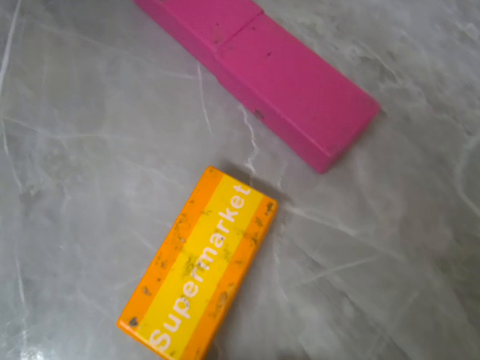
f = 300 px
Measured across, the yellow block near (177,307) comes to 1 inch.
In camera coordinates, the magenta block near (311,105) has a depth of 4 inches.
